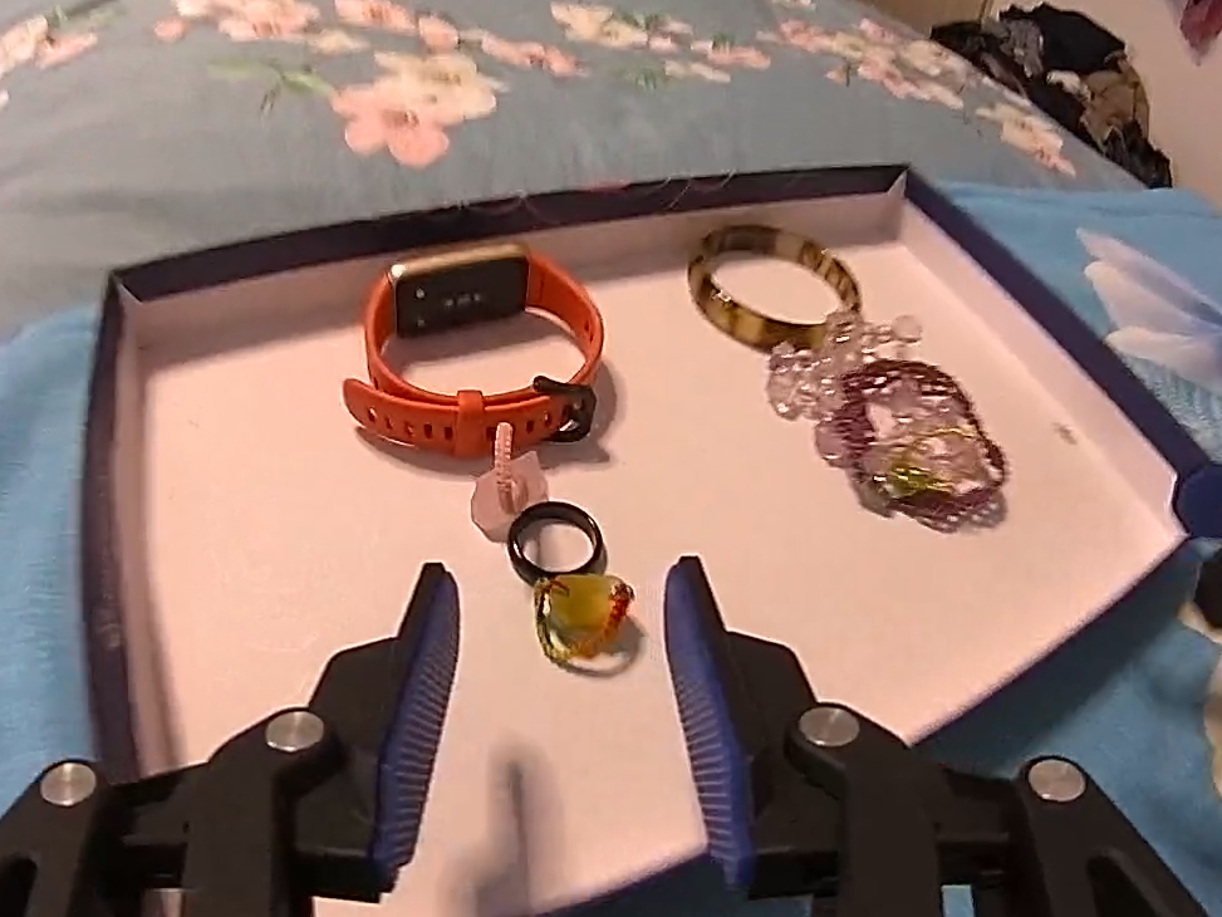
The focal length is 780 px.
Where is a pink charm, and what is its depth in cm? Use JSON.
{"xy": [504, 491], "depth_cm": 18.1}
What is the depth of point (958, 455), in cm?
20.3
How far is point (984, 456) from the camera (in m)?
0.203
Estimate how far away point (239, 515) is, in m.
0.176
